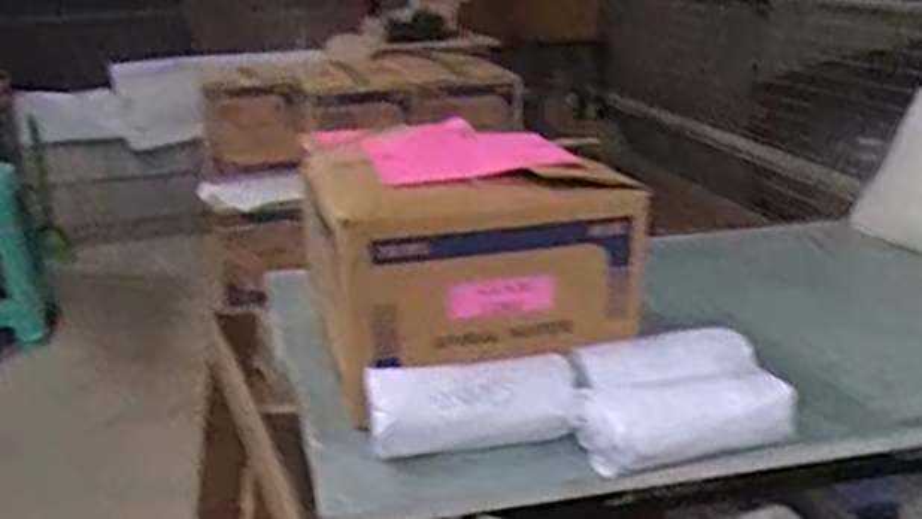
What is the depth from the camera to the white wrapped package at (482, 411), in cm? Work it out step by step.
Edge pixels: (369, 414), (573, 397)
Real span across the line of sight ≈ 27.1 cm
Apparent span = √((573 - 369)² + (414 - 397)²) = 205 px
Focal length ≈ 960 px
Distance = focal length · real span / apparent span = 960 · 27.1 / 205 = 126.9 cm
